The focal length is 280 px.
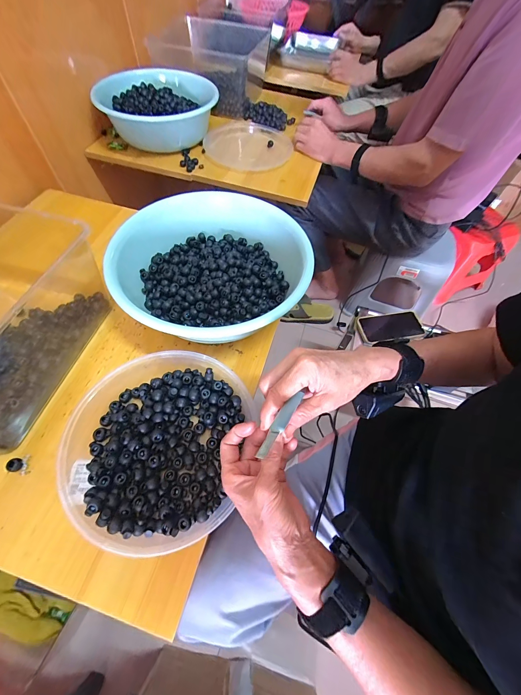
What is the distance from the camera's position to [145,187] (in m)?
0.75

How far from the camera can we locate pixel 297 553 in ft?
0.78

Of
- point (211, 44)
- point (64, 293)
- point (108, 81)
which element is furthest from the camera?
point (211, 44)

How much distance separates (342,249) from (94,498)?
1.21 m

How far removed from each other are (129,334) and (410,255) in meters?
0.82

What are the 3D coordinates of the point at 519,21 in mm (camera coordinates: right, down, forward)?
(424, -534, 454)

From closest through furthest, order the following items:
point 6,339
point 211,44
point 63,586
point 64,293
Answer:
point 63,586 < point 6,339 < point 64,293 < point 211,44

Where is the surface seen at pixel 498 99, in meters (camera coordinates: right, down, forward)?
(0.426, -0.443, 0.496)

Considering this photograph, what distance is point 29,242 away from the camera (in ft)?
1.70

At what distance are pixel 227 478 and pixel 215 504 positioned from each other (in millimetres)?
69

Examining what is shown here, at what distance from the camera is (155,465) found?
0.33m

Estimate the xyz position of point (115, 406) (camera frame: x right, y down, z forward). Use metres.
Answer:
(-0.194, 0.079, 0.371)

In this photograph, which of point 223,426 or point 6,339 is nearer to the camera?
point 223,426

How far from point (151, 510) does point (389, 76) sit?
1484 mm

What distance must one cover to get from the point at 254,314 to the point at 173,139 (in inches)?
22.41

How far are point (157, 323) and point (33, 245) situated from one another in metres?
0.38

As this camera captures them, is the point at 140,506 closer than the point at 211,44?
Yes

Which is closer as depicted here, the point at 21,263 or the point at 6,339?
the point at 6,339

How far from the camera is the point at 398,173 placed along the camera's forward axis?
0.65 metres

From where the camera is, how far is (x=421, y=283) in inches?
35.97

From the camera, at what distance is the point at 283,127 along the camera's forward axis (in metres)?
0.81

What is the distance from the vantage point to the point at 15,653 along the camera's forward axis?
1.944 feet

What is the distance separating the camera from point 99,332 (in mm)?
447
